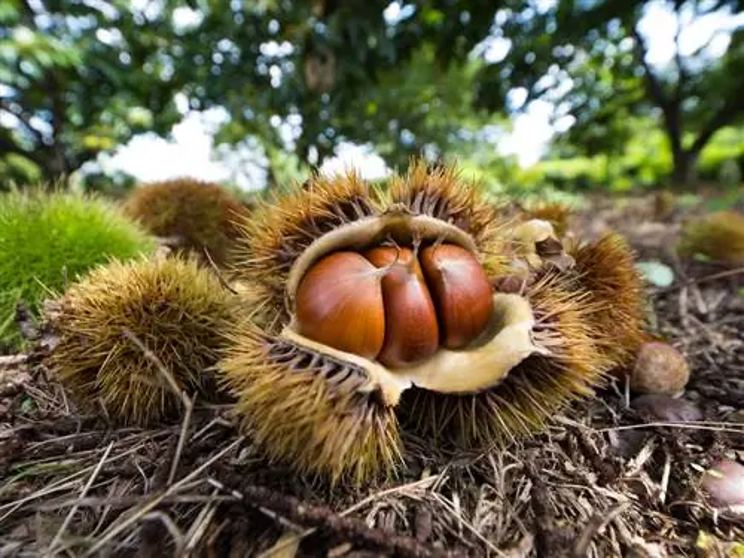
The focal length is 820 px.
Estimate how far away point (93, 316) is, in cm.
21.5
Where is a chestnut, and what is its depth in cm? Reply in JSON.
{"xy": [405, 308], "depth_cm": 20.2}
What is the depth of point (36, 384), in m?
0.241
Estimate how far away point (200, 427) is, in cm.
21.6
